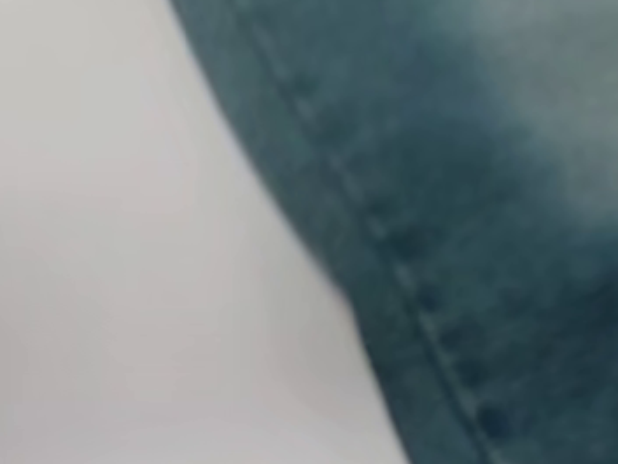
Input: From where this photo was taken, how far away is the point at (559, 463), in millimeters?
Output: 245 mm
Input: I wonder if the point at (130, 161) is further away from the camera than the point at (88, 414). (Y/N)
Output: Y
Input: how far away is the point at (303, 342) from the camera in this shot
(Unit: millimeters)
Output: 278 mm
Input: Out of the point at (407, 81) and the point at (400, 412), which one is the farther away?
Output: The point at (407, 81)
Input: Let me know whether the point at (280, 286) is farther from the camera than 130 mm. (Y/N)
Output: Y
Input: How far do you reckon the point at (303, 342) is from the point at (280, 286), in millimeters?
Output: 19 mm
